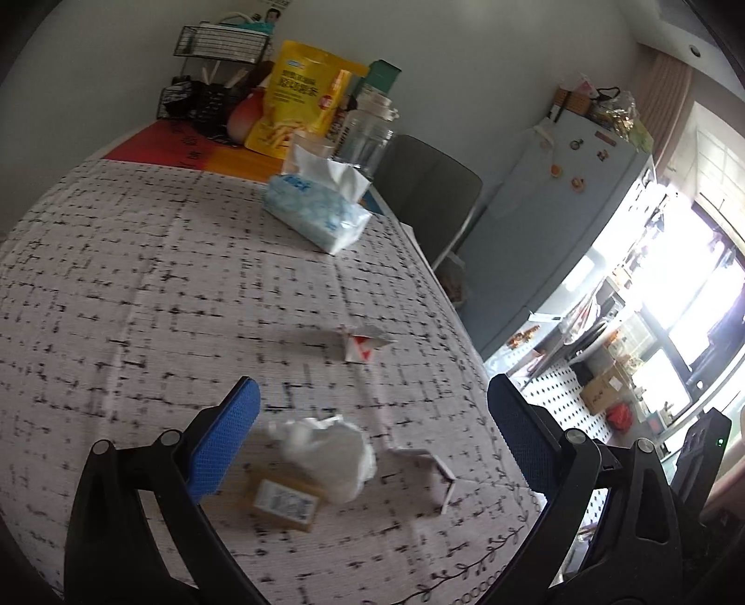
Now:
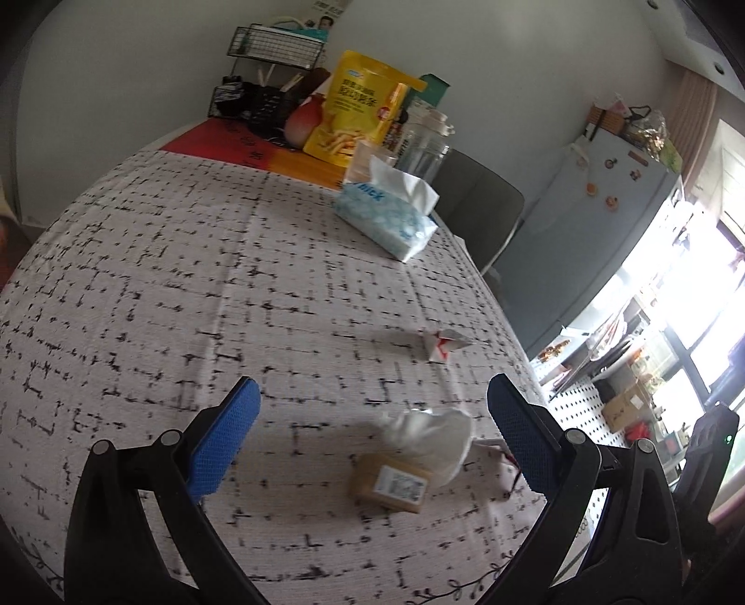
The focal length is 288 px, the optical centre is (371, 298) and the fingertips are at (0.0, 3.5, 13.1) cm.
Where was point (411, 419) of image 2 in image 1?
[294, 432]
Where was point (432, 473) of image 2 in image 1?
[326, 489]
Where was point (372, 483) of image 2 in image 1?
[252, 498]
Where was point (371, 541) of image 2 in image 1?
[268, 554]
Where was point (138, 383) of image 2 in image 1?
[60, 391]
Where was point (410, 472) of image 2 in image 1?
[296, 488]
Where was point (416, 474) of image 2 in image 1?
[303, 490]
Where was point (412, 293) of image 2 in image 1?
[336, 287]
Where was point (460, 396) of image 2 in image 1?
[382, 400]
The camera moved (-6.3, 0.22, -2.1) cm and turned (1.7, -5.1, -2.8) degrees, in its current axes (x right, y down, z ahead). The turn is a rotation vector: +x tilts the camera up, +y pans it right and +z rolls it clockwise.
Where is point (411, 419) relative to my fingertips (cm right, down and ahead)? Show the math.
Same point in image 1: (294, 432)
Lens distortion: too large to triangulate
Estimated depth ≈ 18.0 cm
Right of the camera ≈ 2.7 cm
Down from the camera ≈ 8.2 cm
Offset = (right, down, depth) − fingertips = (2.7, 8.2, 18.0) − (0.0, 3.5, 13.1) = (2.7, 4.7, 4.9) cm
Would the fingertips close on that exact spot? no
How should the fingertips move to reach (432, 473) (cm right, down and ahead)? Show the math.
Same point in image 1: (326, 489)
Lens distortion: too large to triangulate
Estimated depth ≈ 17.4 cm
Right of the camera ≈ 4.3 cm
Down from the camera ≈ 12.4 cm
Offset = (right, down, depth) − fingertips = (4.3, 12.4, 17.4) − (0.0, 3.5, 13.1) = (4.3, 8.9, 4.3) cm
Would the fingertips close on that exact spot? no
